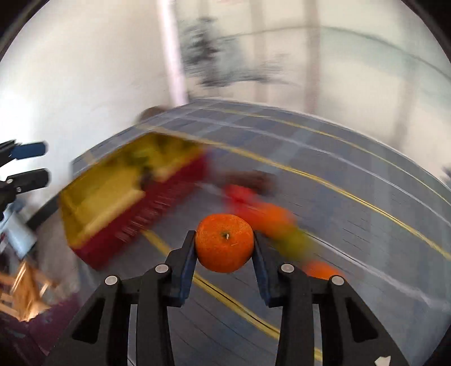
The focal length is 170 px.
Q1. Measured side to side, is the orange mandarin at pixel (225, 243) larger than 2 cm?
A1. Yes.

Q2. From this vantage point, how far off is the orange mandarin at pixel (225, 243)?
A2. 9.3 cm.

